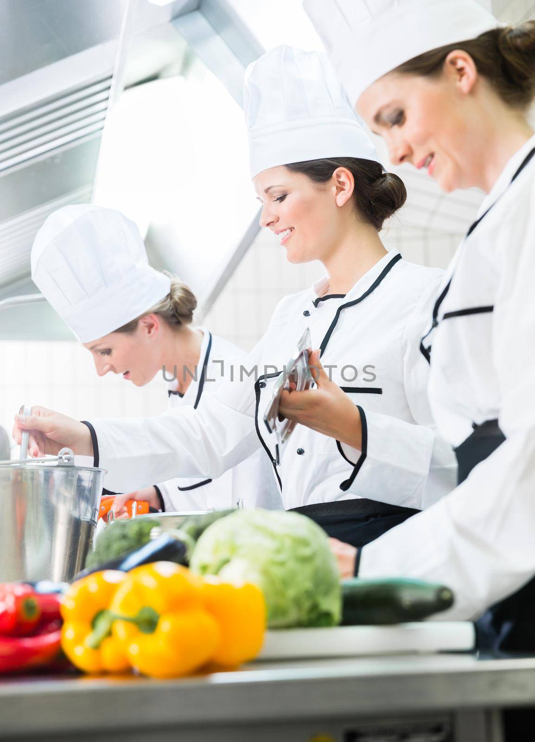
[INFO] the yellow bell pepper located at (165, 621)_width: 0.09 metres
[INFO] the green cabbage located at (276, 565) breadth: 0.17 metres
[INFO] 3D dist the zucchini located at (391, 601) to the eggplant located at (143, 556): 0.29 metres
